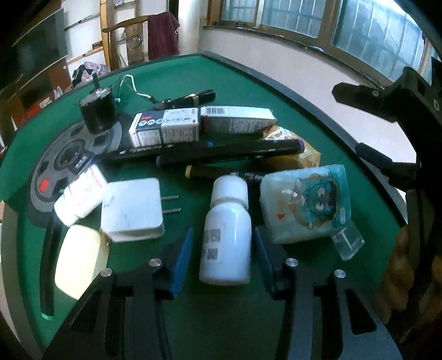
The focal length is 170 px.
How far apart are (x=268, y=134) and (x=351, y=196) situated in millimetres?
135

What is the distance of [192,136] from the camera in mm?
174

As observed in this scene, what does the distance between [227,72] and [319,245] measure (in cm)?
42.5

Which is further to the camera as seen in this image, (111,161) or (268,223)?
(111,161)

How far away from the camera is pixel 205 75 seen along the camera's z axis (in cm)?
34.3

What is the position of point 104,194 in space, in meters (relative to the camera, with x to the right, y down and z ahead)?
(-0.097, 0.005, 0.116)

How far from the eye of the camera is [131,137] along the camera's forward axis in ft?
0.531

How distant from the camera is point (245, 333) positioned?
0.303 feet

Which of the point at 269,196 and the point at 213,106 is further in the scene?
the point at 213,106

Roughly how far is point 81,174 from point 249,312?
18.5 cm

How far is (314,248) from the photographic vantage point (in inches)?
5.26

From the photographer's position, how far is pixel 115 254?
11.7cm

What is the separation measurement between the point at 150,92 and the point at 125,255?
0.297m

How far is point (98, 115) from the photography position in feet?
0.589

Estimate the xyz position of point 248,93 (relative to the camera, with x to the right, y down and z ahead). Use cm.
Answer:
(5.2, -18.4, 29.2)

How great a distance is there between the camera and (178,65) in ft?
1.294

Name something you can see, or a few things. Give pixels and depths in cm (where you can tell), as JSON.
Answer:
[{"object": "white pill bottle", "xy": [225, 235], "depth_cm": 10.3}, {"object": "grey weight plate", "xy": [63, 163]}, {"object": "black motor", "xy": [96, 111], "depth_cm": 17.4}, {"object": "small white bottle", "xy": [79, 194], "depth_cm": 11.1}, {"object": "green table", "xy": [221, 318], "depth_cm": 9.9}, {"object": "cartoon tissue pack", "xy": [304, 205], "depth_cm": 11.7}]

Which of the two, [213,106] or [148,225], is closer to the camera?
[148,225]
